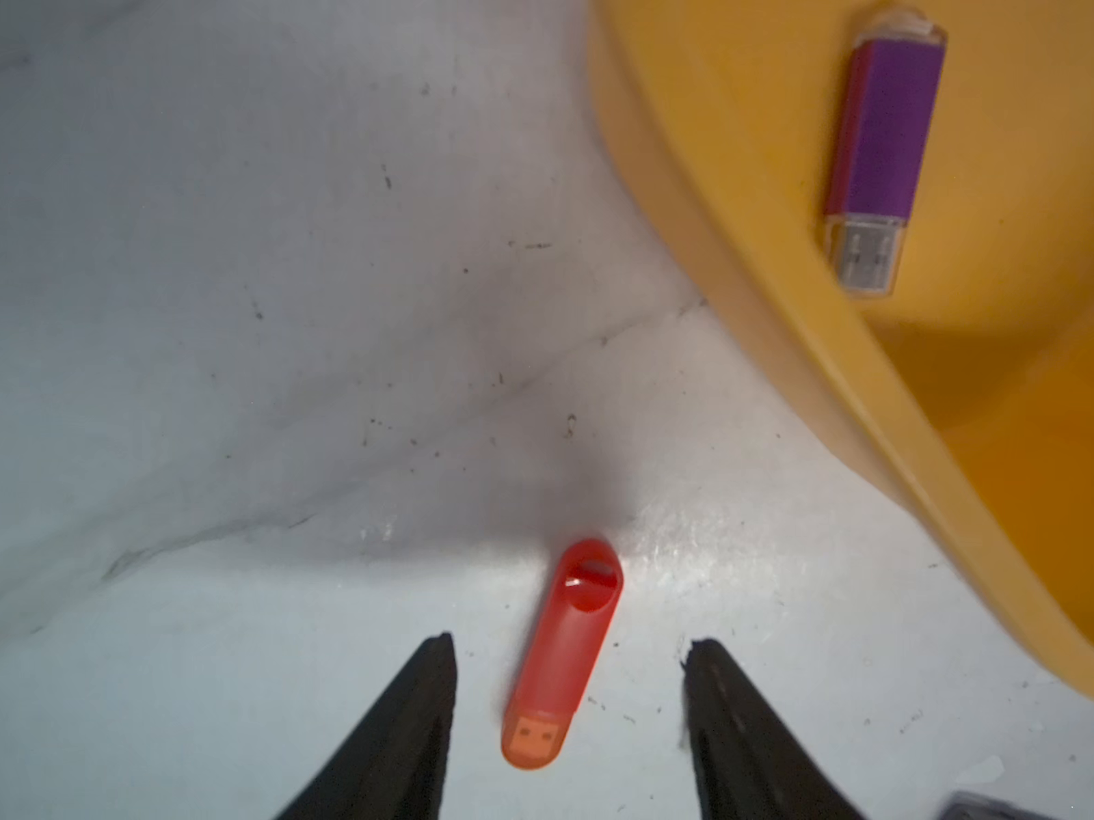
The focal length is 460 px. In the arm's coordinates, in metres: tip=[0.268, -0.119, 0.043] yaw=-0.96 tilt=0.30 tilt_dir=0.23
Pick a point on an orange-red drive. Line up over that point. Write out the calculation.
Orange-red drive: at (576, 610)
Where the gripper would land: (570, 603)
Error right in the picture ~ 0.001 m
Error up in the picture ~ -0.002 m
Picture right, in the arm's axes = (cos(yaw), sin(yaw)) = (cos(-0.96), sin(-0.96)) = (0.574, -0.819)
Picture up, in the arm's axes = (-sin(yaw), cos(yaw)) = (0.819, 0.574)
Move = error right * picture right + error up * picture up = 0.001 * (0.574, -0.819) + (-0.002) * (0.819, 0.574) = (-0.001, -0.002) m
Target = tip + move = (0.268, -0.119) + (-0.001, -0.002) = (0.267, -0.121) m
Length of the move = sqrt((-0.001)**2 + (-0.002)**2) = 0.002 m
Lined up to begin with (within 0.02 m)? 0.002 < 0.02, so yes
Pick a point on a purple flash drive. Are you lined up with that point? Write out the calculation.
Purple flash drive: at (900, 44)
Where the gripper would land: (570, 603)
Error right in the picture ~ 0.064 m
Error up in the picture ~ 0.115 m
Picture right, in the arm's axes = (cos(yaw), sin(yaw)) = (cos(-0.96), sin(-0.96)) = (0.574, -0.819)
Picture up, in the arm's axes = (-sin(yaw), cos(yaw)) = (0.819, 0.574)
Move = error right * picture right + error up * picture up = 0.064 * (0.574, -0.819) + 0.115 * (0.819, 0.574) = (0.131, 0.014) m
Target = tip + move = (0.268, -0.119) + (0.131, 0.014) = (0.399, -0.105) m
Length of the move = sqrt(0.131**2 + 0.014**2) = 0.132 m
Lined up (within 0.02 m)? 0.132 >= 0.02, so no
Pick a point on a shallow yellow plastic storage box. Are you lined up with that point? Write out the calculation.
Shallow yellow plastic storage box: at (1028, 394)
Where the gripper would land: (570, 603)
Error right in the picture ~ 0.115 m
Error up in the picture ~ 0.048 m
Picture right, in the arm's axes = (cos(yaw), sin(yaw)) = (cos(-0.96), sin(-0.96)) = (0.574, -0.819)
Picture up, in the arm's axes = (-sin(yaw), cos(yaw)) = (0.819, 0.574)
Move = error right * picture right + error up * picture up = 0.115 * (0.574, -0.819) + 0.048 * (0.819, 0.574) = (0.105, -0.067) m
Target = tip + move = (0.268, -0.119) + (0.105, -0.067) = (0.373, -0.186) m
Length of the move = sqrt(0.105**2 + (-0.067)**2) = 0.125 m
Lined up (within 0.02 m)? 0.125 >= 0.02, so no
